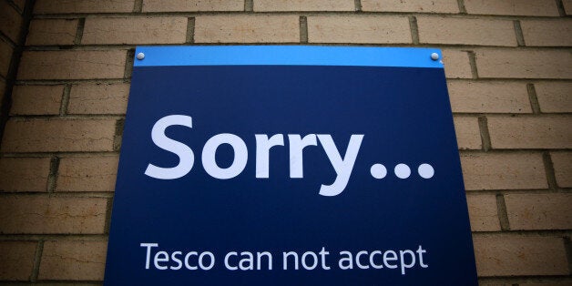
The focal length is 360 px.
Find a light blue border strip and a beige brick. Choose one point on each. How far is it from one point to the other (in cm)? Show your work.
Light blue border strip: at (286, 56), depth ~ 73.4 cm
Beige brick: at (72, 65), depth ~ 73.2 cm
Difference across the image ~ 43.3 cm
Depth difference = 73.4 - 73.2 = 0.2 cm
Total distance = sqrt(difference across the image**2 + depth difference**2) = sqrt(43.3**2 + 0.2**2) = 43.3 cm
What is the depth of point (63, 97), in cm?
71.3
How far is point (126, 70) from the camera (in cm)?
73.2
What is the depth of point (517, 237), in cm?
66.5
